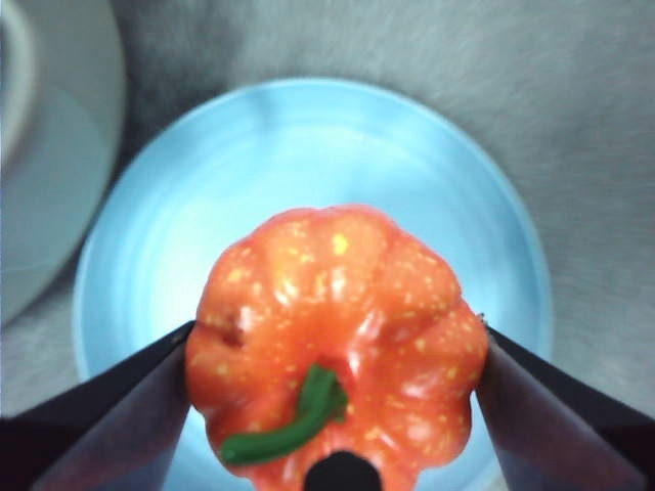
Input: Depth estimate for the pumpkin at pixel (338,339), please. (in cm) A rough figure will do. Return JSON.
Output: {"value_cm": 10}
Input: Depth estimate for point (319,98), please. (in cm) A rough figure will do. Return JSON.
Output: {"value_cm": 21}
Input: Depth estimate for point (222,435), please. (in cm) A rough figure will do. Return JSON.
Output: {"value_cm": 10}
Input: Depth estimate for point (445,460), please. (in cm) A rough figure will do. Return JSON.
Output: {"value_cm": 11}
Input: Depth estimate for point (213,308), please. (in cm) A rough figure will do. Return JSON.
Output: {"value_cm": 11}
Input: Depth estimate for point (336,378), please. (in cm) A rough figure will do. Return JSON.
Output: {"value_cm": 10}
